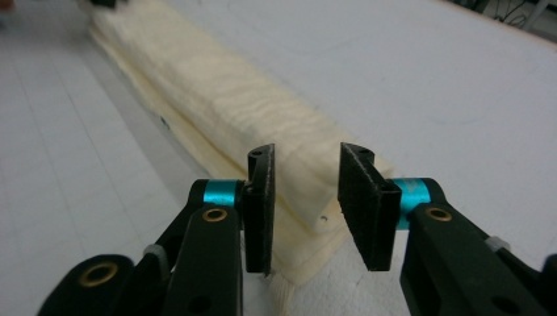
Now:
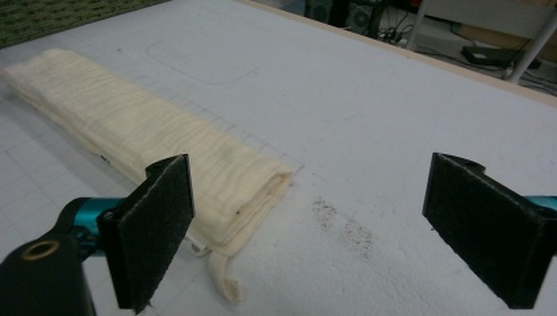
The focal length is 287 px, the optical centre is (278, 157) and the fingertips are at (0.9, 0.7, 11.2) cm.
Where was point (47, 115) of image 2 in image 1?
[116, 60]
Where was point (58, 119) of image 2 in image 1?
[125, 65]
